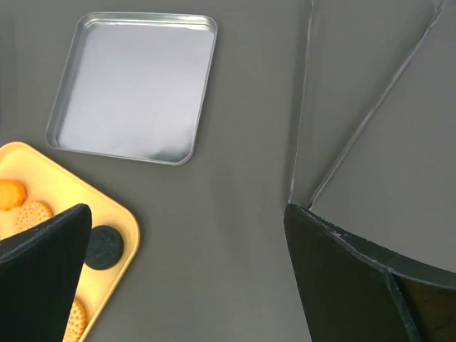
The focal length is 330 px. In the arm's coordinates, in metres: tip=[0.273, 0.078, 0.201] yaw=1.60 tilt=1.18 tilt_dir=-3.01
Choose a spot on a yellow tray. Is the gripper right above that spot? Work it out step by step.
Yellow tray: pixel (50, 184)
Where the gripper would land: (231, 242)
Offset right in the image ≈ -0.212 m
Offset up in the image ≈ 0.067 m
Image right, in the arm's axes = (cos(yaw), sin(yaw)) = (cos(1.60), sin(1.60)) = (-0.029, 1.000)
Image up, in the arm's axes = (-sin(yaw), cos(yaw)) = (-1.000, -0.029)
Move = offset right × image right + offset up × image up = -0.212 × (-0.029, 1.000) + 0.067 × (-1.000, -0.029) = (-0.061, -0.214) m
New position = tip + move = (0.273, 0.078) + (-0.061, -0.214) = (0.212, -0.136) m
Distance to move = √((-0.061)² + (-0.214)²) = 0.223 m
Lined up (within 0.02 m)? 0.223 ≥ 0.02, so no
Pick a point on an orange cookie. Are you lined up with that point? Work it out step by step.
Orange cookie: pixel (33, 213)
Where the gripper would land: (231, 242)
Offset right in the image ≈ -0.222 m
Offset up in the image ≈ 0.032 m
Image right, in the arm's axes = (cos(yaw), sin(yaw)) = (cos(1.60), sin(1.60)) = (-0.029, 1.000)
Image up, in the arm's axes = (-sin(yaw), cos(yaw)) = (-1.000, -0.029)
Move = offset right × image right + offset up × image up = -0.222 × (-0.029, 1.000) + 0.032 × (-1.000, -0.029) = (-0.026, -0.223) m
New position = tip + move = (0.273, 0.078) + (-0.026, -0.223) = (0.247, -0.145) m
Distance to move = √((-0.026)² + (-0.223)²) = 0.225 m
Lined up (within 0.02 m)? 0.225 ≥ 0.02, so no
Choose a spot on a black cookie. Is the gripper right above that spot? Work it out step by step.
Black cookie: pixel (105, 245)
Where the gripper would land: (231, 242)
Offset right in the image ≈ -0.130 m
Offset up in the image ≈ -0.003 m
Image right, in the arm's axes = (cos(yaw), sin(yaw)) = (cos(1.60), sin(1.60)) = (-0.029, 1.000)
Image up, in the arm's axes = (-sin(yaw), cos(yaw)) = (-1.000, -0.029)
Move = offset right × image right + offset up × image up = -0.130 × (-0.029, 1.000) + (-0.003) × (-1.000, -0.029) = (0.007, -0.130) m
New position = tip + move = (0.273, 0.078) + (0.007, -0.130) = (0.280, -0.052) m
Distance to move = √(0.007² + (-0.130)²) = 0.130 m
Lined up (within 0.02 m)? 0.130 ≥ 0.02, so no
